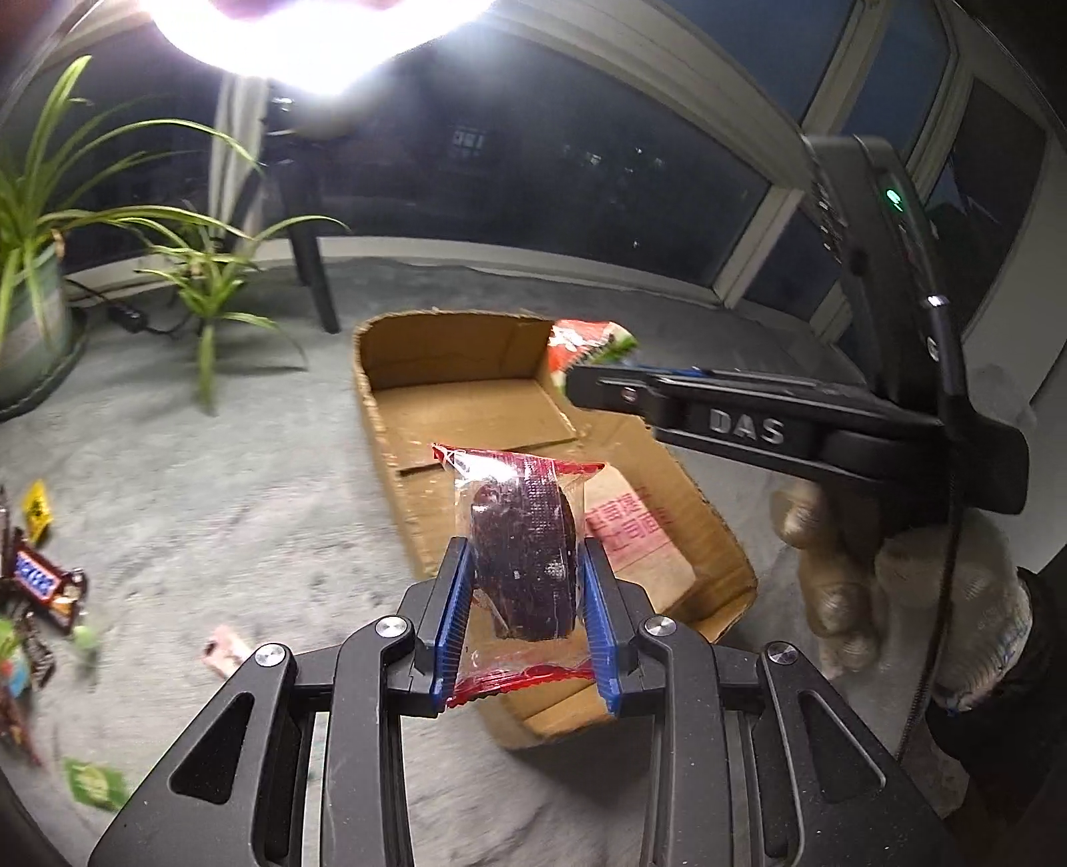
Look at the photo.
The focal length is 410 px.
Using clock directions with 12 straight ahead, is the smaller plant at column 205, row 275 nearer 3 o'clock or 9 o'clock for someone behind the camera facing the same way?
9 o'clock

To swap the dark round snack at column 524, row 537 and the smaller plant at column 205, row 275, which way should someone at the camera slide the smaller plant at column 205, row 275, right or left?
Right

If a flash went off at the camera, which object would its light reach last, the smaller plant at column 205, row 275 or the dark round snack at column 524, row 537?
The smaller plant

